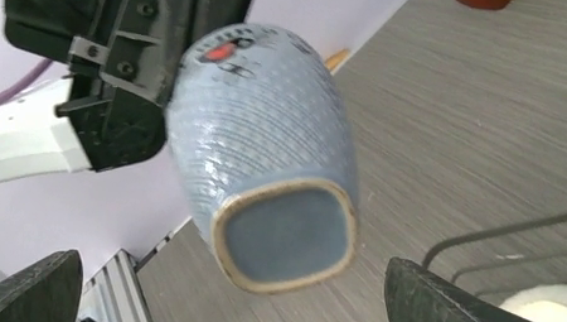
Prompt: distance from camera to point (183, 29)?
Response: 22.1 cm

